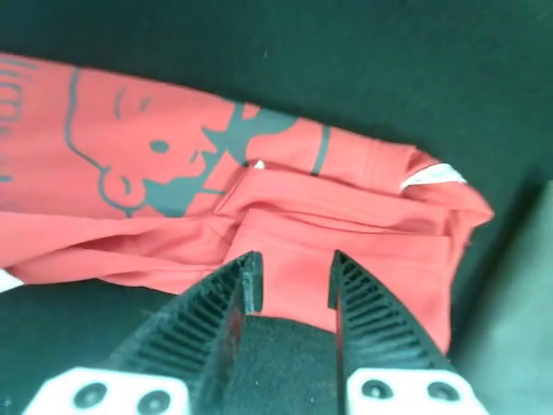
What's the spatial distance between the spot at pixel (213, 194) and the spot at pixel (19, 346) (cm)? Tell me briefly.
Around 14.0 centimeters.
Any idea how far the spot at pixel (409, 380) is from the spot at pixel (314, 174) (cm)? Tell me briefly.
Just about 14.7 centimeters.
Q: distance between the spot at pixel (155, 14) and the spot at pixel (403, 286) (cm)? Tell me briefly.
Best guess: 20.1 centimeters.
